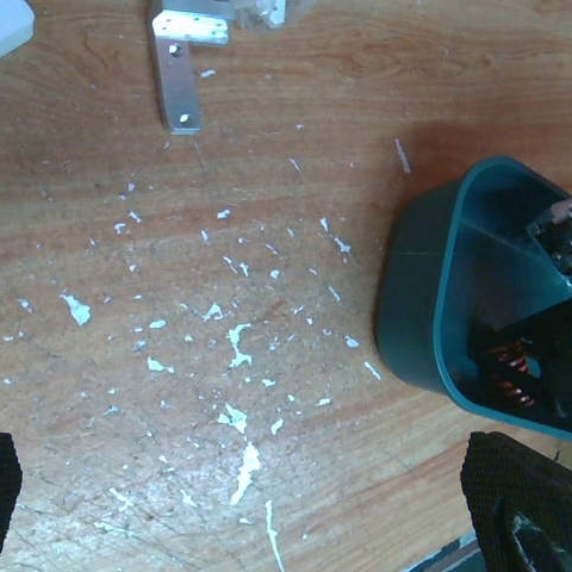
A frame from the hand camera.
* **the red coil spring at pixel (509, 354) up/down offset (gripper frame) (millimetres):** down by 120
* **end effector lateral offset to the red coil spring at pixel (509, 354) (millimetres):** right by 202
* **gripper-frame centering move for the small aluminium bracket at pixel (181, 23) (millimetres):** left by 33, then up by 96
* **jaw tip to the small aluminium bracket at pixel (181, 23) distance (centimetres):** 24
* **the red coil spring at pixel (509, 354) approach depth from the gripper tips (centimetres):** 22
